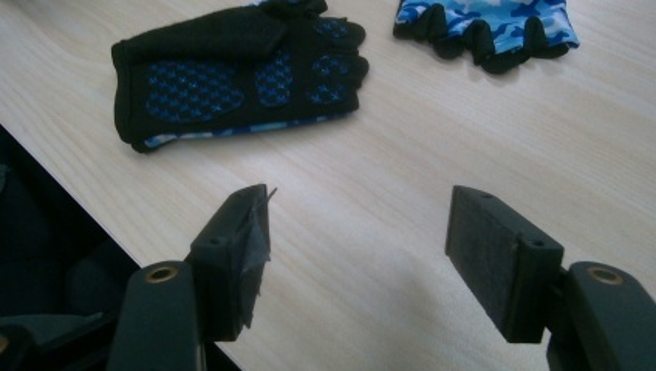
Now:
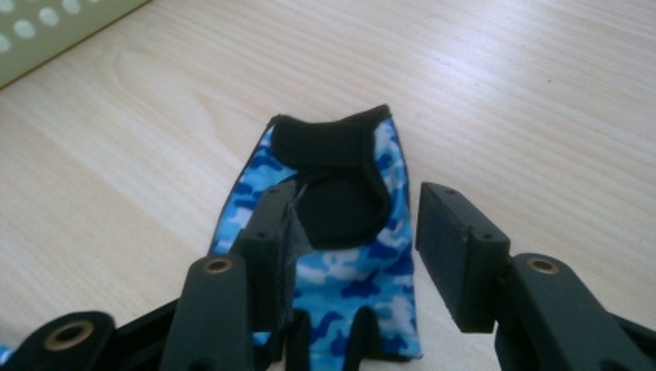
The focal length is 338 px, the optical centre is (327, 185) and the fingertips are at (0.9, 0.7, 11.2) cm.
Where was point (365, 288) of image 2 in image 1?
[530, 11]
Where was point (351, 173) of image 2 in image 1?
out of view
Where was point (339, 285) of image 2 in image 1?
[510, 6]
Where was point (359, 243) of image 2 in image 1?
out of view
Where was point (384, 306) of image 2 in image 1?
[548, 18]
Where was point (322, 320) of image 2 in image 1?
[499, 27]
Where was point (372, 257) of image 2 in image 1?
out of view
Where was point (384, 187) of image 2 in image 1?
out of view
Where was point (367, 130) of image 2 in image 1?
out of view
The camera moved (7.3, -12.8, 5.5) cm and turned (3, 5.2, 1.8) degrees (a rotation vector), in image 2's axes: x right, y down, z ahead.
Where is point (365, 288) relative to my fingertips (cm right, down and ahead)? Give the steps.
In image 1: (530, 11)
Lens distortion: small
Without the rotation = (530, 11) rotated by (-3, -5.2, -1.8) degrees = (481, 35)
Parallax in y = 35 − 288 = -253 px
Pixels from centre = 35 − 185 = -150 px
Depth = (focal length × move down − pixels from centre × move ahead) ÷ parallax = (338 × (-12.8) − (-150) × 5.5) ÷ (-253) = (-4326.4 − (-825)) ÷ (-253) = -3501.4 ÷ (-253) = 13.8 cm
Right of the camera = (x − centre x) × depth ÷ focal length = (365 − 327) × 13.8 ÷ 338 = 1.6 cm
Down from the camera = (y − centre y) × depth ÷ focal length = (288 − 185) × 13.8 ÷ 338 = 4.2 cm
From the fingertips = (right, down, depth) − fingertips = (1.6, 4.2, 13.8) − (0.9, 0.7, 11.2) = (0.7, 3.5, 2.6) cm
Would the fingertips close on that exact spot? no
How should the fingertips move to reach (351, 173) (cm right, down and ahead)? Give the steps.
In image 1: out of view, so can't triangulate
Depth by eye ≈ 15.9 cm
Right of the camera = (x − centre x) × depth ÷ focal length = (351 − 327) × 15.9 ÷ 338 = 1.1 cm
Down from the camera = (y − centre y) × depth ÷ focal length = (173 − 185) × 15.9 ÷ 338 = -0.6 cm
From the fingertips = (right, down, depth) − fingertips = (1.1, -0.6, 15.9) − (0.9, 0.7, 11.2) = (0.2, -1.3, 4.7) cm
Would the fingertips close on that exact spot? no
